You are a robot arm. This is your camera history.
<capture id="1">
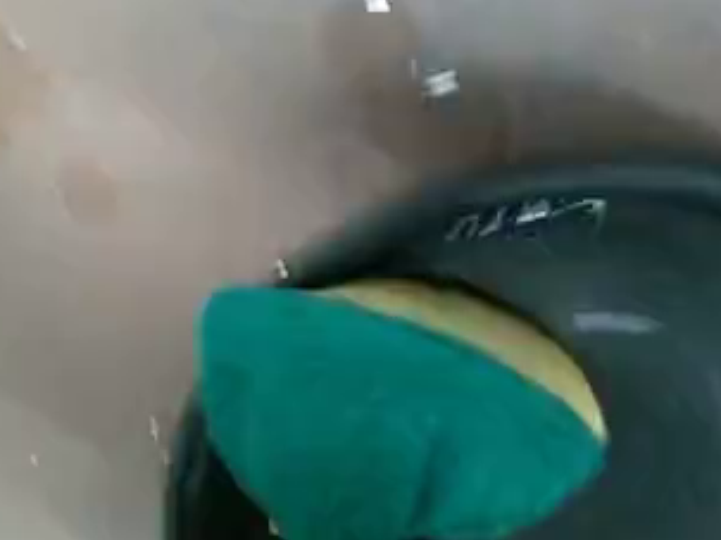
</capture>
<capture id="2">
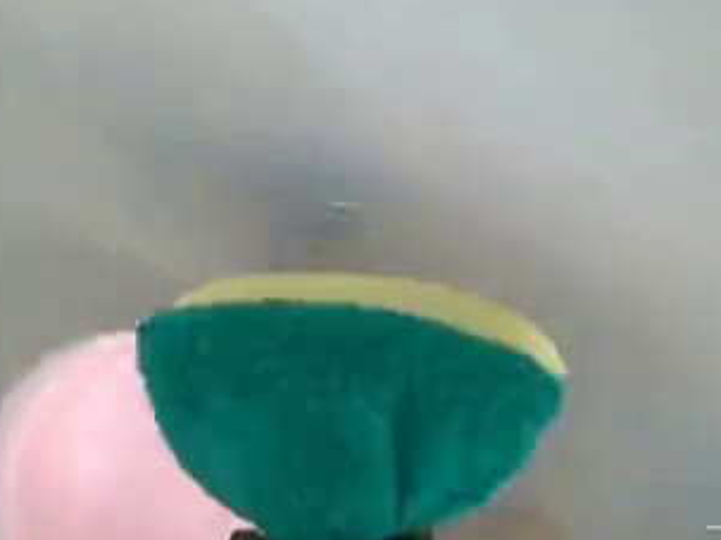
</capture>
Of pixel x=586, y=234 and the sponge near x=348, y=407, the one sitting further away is pixel x=586, y=234.
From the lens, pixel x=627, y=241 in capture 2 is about 346 millimeters away.
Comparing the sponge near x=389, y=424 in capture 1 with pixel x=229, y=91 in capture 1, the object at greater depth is pixel x=229, y=91 in capture 1.
